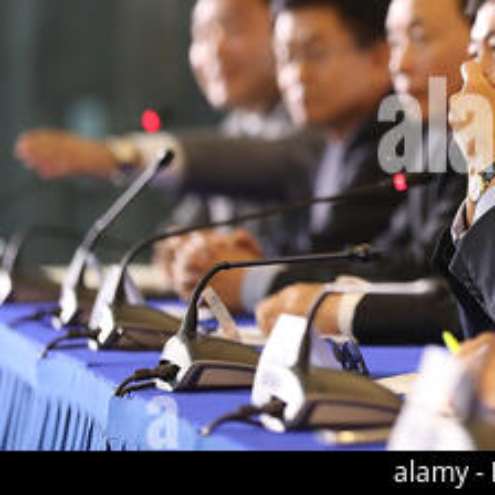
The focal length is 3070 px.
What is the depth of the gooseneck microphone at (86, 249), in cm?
628.9
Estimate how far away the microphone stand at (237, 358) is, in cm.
453.9
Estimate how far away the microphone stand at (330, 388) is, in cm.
388.3
